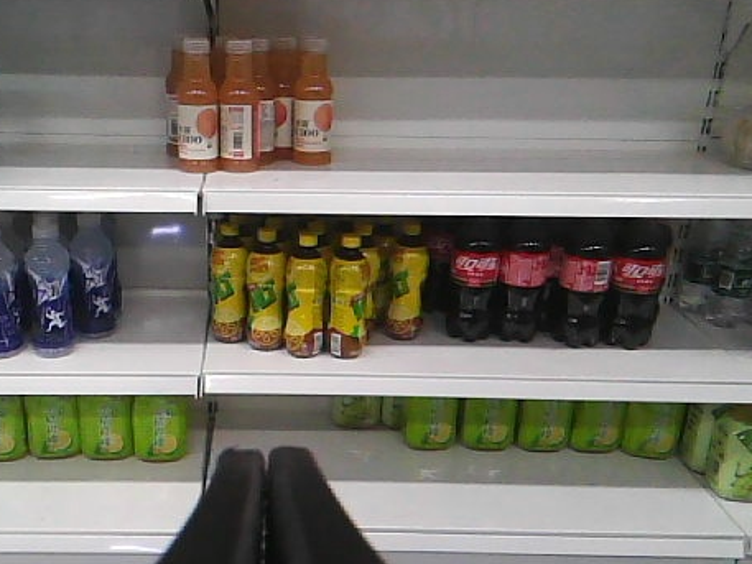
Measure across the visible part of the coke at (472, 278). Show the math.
Real span ≈ 7.6 cm
Edge pixels: (451, 277), (497, 281)
Span in pixels = √((497 − 451)² + (281 − 277)²) = 46 px
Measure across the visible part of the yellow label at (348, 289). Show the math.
Real span ≈ 12.3 cm
Edge pixels: (346, 334), (351, 260)
Span in pixels = √((351 − 346)² + (334 − 260)²) = 74 px
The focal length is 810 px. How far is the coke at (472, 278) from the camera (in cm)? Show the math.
Distance = focal length × real span / span in pixels = 810 × 7.6 / 46 = 133.8 cm
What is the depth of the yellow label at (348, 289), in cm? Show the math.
Distance = focal length × real span / span in pixels = 810 × 12.3 / 74 = 134.6 cm
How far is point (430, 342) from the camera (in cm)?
139.8
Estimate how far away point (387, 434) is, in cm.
158.8
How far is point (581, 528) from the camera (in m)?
1.343
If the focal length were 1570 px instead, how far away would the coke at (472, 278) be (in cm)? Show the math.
Distance = focal length × real span / span in pixels = 1570 × 7.6 / 46 = 259.4 cm
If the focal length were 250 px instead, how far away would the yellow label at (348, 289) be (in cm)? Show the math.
Distance = focal length × real span / span in pixels = 250 × 12.3 / 74 = 41.6 cm
